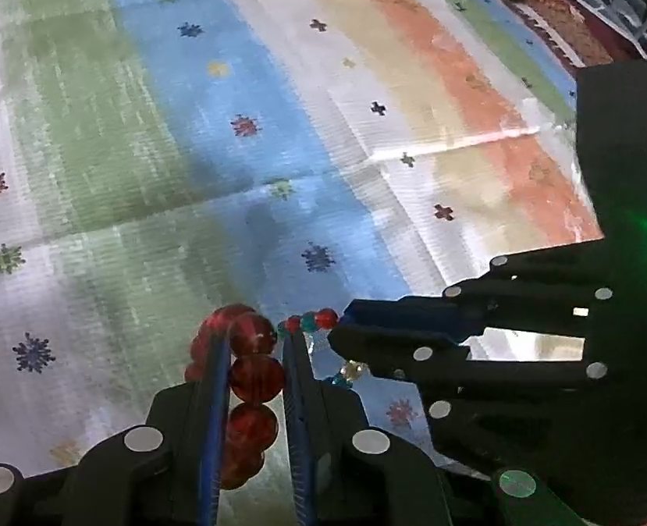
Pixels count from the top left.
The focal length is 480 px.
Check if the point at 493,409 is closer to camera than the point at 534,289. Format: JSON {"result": true}
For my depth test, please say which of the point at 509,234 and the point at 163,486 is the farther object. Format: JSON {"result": "point at 509,234"}
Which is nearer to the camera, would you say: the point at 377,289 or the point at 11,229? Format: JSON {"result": "point at 11,229"}
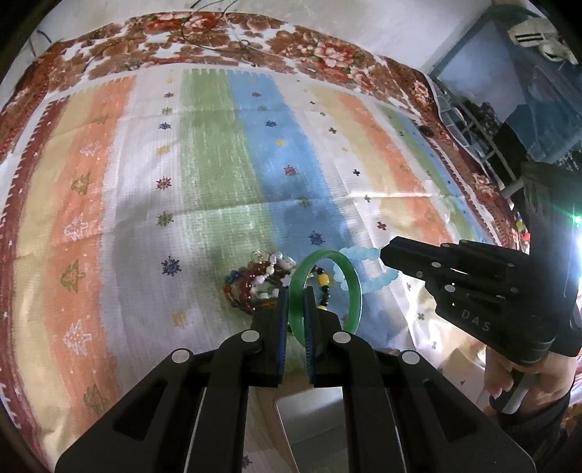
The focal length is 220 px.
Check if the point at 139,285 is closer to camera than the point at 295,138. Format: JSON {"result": true}
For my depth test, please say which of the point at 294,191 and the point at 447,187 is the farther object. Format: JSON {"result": "point at 447,187"}
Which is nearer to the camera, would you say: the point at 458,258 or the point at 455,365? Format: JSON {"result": "point at 458,258"}
